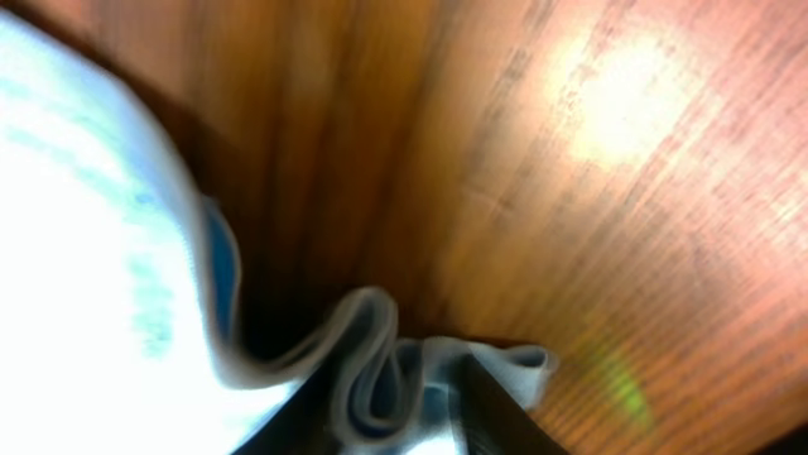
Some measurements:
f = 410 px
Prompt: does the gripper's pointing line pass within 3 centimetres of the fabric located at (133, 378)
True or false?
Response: False.

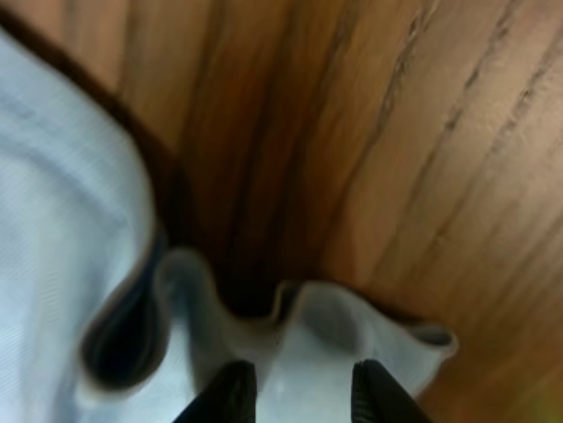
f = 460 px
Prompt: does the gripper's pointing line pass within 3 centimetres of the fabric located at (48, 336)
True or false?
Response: False.

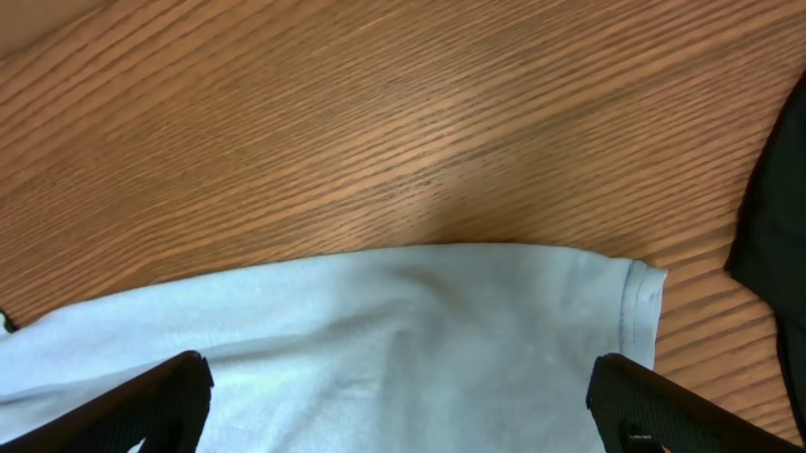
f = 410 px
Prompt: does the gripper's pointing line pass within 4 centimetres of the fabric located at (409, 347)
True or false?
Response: False.

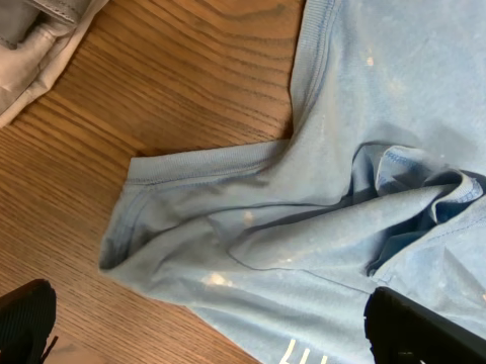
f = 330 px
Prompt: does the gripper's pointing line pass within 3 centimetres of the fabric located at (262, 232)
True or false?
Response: False.

